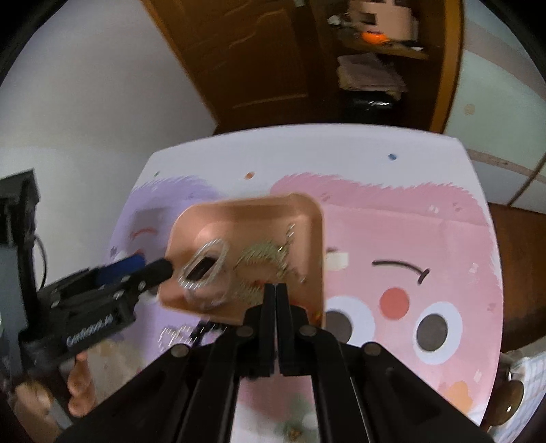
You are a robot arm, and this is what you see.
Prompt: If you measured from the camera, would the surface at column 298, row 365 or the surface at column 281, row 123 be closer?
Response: The surface at column 298, row 365.

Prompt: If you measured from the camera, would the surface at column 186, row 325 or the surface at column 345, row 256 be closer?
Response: The surface at column 345, row 256.

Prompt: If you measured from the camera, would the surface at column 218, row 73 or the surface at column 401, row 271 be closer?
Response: The surface at column 401, row 271.

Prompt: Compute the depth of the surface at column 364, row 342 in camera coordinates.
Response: Roughly 17 centimeters.

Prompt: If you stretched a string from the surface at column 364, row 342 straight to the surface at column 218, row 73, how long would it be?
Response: Roughly 148 centimeters.

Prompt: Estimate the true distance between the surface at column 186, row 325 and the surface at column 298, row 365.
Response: Roughly 21 centimeters.

